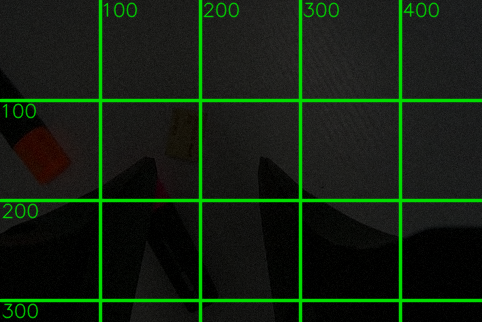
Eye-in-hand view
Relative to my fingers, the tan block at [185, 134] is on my left.
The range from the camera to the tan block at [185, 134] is 0.230 m.
